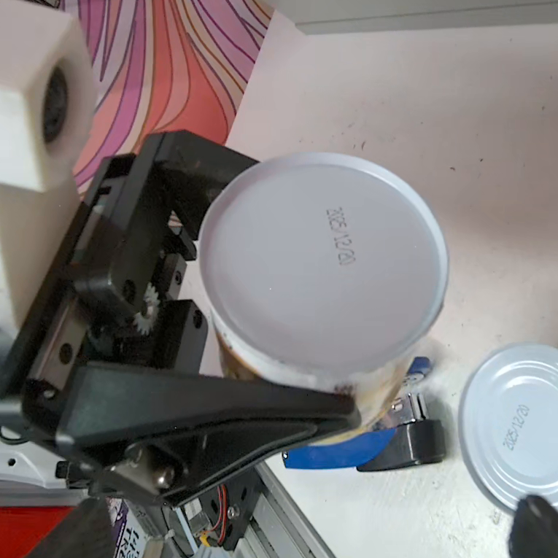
Q1. Set the gripper width for the white-lidded can located at (321, 243): how wide is it, in centimetres? Reply in plain English.
A1. It's about 7.4cm across.

Q2. Find the depth of the white-lidded can located at (321, 243). (in centimetres) Reply in plain English.
A2. 15.0cm.

